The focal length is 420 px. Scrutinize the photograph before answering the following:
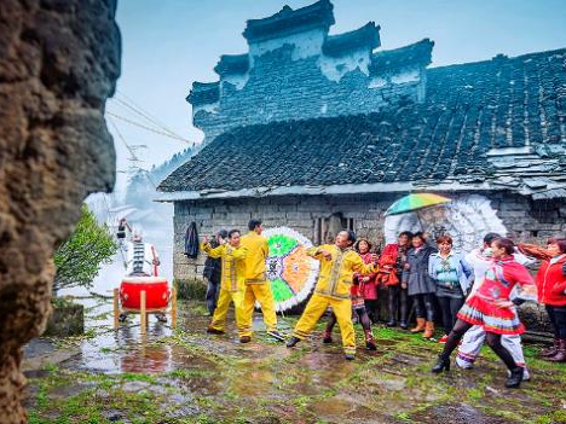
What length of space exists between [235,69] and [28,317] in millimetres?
14402

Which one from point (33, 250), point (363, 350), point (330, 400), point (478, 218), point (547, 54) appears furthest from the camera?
point (547, 54)

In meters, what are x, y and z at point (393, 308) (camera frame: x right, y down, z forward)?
(2.21, 1.93, 8.40)

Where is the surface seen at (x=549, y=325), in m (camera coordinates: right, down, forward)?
(4.69, 2.00, 7.44)

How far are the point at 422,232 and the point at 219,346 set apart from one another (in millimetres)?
4472

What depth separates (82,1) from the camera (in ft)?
5.38

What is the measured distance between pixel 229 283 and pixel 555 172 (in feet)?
19.6

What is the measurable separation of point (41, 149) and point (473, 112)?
35.8ft

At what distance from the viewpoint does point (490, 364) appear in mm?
5820

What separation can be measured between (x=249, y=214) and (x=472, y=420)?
7.23 metres

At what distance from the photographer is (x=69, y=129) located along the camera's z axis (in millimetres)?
1650

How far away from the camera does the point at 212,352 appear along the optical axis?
20.0ft

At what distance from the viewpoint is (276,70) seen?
14381 mm

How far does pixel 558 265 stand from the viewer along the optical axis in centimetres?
623

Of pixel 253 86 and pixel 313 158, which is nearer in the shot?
pixel 313 158

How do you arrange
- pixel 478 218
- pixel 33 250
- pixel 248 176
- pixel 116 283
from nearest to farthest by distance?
pixel 33 250, pixel 478 218, pixel 248 176, pixel 116 283

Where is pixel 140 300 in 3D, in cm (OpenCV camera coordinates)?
(-228, 142, 670)

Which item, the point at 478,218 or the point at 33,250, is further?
the point at 478,218

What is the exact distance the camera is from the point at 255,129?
13.8 metres

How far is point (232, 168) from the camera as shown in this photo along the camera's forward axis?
1122cm

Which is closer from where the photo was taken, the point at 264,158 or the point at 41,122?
the point at 41,122

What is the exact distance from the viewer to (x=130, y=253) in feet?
26.0

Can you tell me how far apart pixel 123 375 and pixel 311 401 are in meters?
2.27
